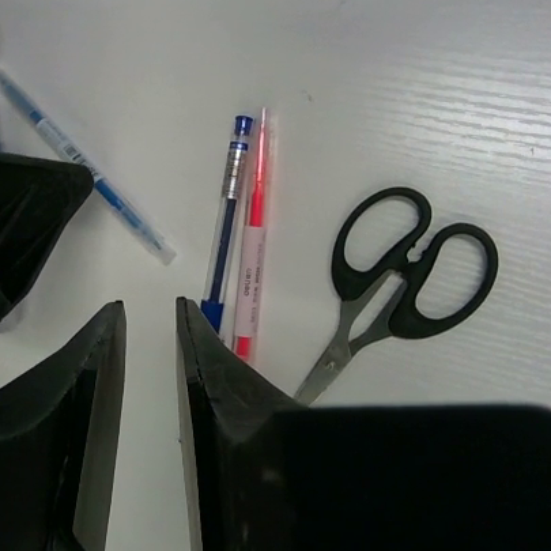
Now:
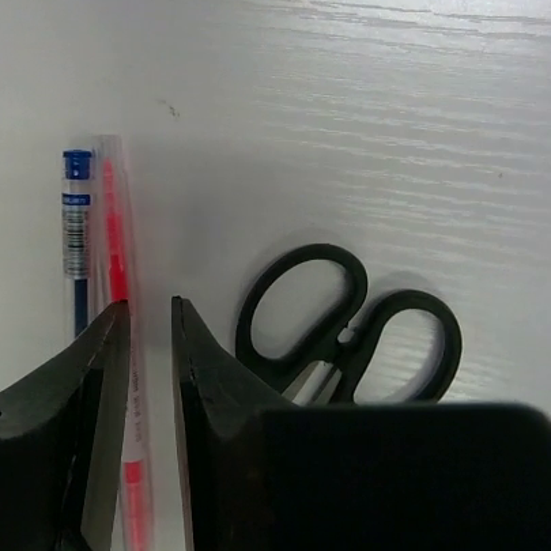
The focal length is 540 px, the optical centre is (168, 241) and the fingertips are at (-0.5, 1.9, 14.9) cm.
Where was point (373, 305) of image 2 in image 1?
[435, 231]
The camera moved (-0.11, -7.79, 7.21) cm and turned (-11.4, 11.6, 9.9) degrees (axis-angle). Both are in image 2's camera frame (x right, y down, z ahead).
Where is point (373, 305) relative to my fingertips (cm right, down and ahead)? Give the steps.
Match in image 1: (435, 231)
Lens distortion: small
With the camera's turn undone = (435, 231) rotated by (11.4, -11.6, -9.9) degrees = (301, 91)
Parallax in y = 91 - 305 = -214 px
Pixels from centre = 91 - 241 = -150 px
Depth = (focal length × move down - pixels from centre × move ahead) / parallax = (540 × (-7.79) - (-150) × 7.21) / (-214) = (-4206.6 - (-1081.5)) / (-214) = -3125.1 / (-214) = 14.6 cm
Right of the camera = (x - centre x) × depth / focal length = (373 - 168) × 14.6 / 540 = 5.5 cm
Down from the camera = (y - centre y) × depth / focal length = (305 - 241) × 14.6 / 540 = 1.7 cm
From the fingertips = (right, down, depth) - fingertips = (5.5, 1.7, 14.6) - (-0.5, 1.9, 14.9) = (6.0, -0.2, -0.3) cm
Would the fingertips close on that exact spot? no
